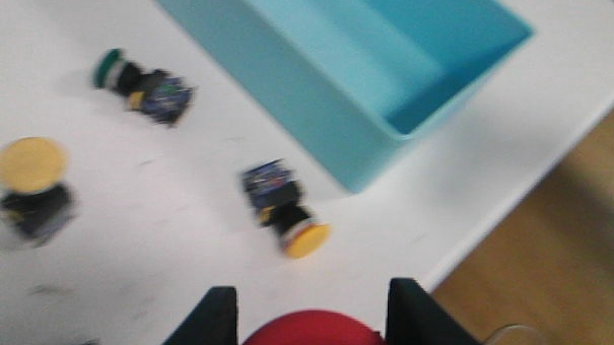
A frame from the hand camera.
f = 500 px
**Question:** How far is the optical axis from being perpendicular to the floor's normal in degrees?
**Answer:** 54 deg

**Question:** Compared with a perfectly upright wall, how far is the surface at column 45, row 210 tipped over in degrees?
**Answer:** 15 deg

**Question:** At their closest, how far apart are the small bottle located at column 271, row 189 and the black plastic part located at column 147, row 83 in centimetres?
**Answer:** 10.3 centimetres

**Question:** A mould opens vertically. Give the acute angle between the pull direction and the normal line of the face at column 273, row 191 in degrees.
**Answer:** 4 deg

